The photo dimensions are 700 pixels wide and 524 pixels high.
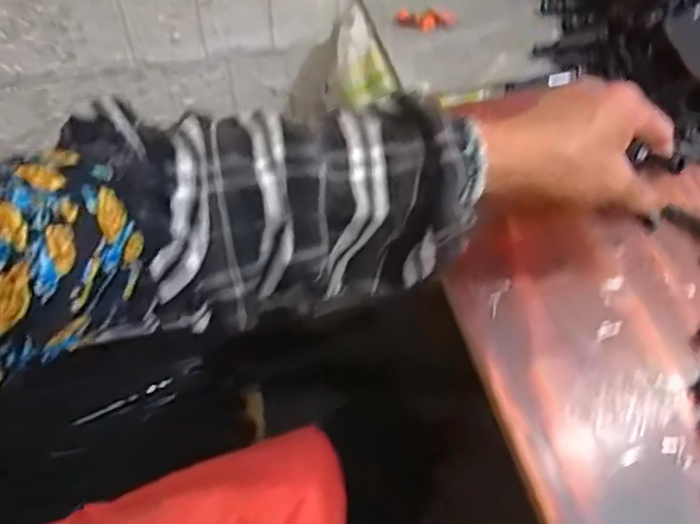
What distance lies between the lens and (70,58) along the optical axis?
2.000 ft

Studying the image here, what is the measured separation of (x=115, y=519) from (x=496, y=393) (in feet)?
1.115

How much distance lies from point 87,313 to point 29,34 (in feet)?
1.588

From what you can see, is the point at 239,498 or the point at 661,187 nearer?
the point at 661,187

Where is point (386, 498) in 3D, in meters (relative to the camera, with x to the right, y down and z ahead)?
(0.070, 0.447, 1.160)

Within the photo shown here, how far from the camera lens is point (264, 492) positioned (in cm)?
50.2

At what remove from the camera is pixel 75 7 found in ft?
1.834

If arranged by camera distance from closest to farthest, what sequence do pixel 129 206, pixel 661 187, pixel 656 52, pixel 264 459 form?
pixel 129 206, pixel 661 187, pixel 656 52, pixel 264 459

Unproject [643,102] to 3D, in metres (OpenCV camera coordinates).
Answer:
(0.183, -0.100, 0.346)

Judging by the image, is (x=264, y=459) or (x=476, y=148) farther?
(x=264, y=459)

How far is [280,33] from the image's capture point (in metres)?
0.644

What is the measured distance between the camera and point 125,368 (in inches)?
41.74

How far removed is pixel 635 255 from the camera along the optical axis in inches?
15.84

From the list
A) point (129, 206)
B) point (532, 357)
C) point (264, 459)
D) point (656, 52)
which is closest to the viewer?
point (129, 206)

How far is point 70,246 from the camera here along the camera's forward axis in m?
0.218

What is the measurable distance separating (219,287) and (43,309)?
3.55 inches

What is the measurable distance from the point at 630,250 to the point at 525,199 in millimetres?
80

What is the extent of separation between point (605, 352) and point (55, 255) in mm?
307

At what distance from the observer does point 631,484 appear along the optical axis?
0.323m

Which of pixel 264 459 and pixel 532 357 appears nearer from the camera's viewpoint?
pixel 532 357

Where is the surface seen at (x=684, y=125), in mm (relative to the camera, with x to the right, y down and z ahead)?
(267, -110, 446)

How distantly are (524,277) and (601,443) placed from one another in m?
0.110

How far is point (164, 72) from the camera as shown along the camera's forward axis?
653mm
